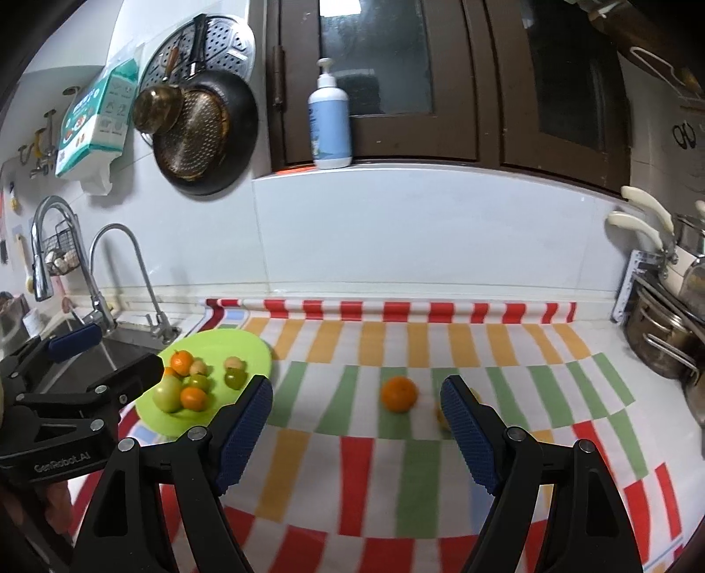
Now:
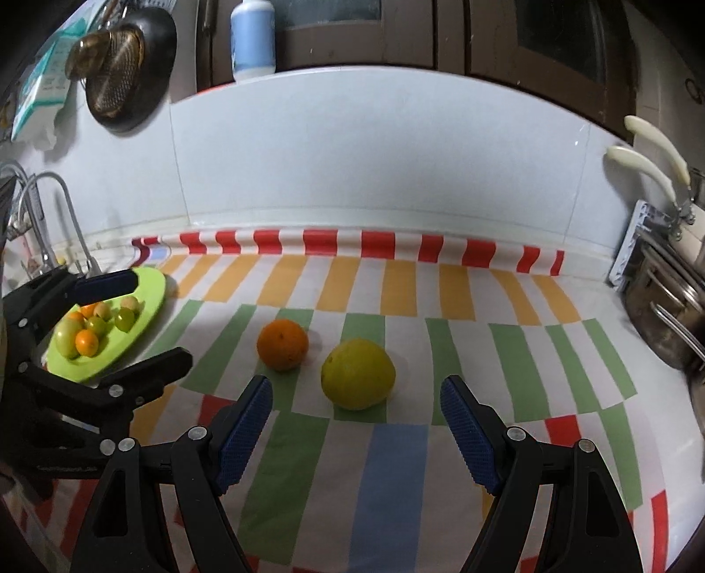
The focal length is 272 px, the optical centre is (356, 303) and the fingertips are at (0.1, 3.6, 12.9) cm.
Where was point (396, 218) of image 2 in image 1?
[455, 290]
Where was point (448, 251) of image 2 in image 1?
[492, 313]
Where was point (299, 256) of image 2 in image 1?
[378, 323]
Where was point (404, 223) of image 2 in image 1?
[460, 294]
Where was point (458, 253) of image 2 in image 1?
[499, 314]
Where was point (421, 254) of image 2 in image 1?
[473, 317]
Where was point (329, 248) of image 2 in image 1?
[403, 316]
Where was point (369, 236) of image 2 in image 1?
[436, 306]
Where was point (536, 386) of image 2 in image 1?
[564, 407]
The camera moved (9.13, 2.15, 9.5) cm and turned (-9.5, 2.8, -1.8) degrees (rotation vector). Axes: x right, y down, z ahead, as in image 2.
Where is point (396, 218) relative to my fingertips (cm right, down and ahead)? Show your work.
In image 1: (455, 290)
Lens distortion: too large to triangulate
Estimated depth ≈ 33.8 cm
Right of the camera ≈ 5.2 cm
Down from the camera ≈ -10.9 cm
Offset = (right, down, depth) - fingertips = (5.2, -10.9, 33.8) - (0.1, 3.6, 12.9) = (5.1, -14.5, 20.9) cm
Would closing now pinch that exact spot? no
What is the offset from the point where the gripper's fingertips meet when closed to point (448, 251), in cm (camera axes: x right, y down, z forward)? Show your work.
In image 1: (492, 313)
Lens distortion: too large to triangulate
Estimated depth ≈ 33.3 cm
Right of the camera ≈ 11.9 cm
Down from the camera ≈ -6.7 cm
Offset = (right, down, depth) - fingertips = (11.9, -6.7, 33.3) - (0.1, 3.6, 12.9) = (11.8, -10.3, 20.4) cm
Would closing now pinch that exact spot? no
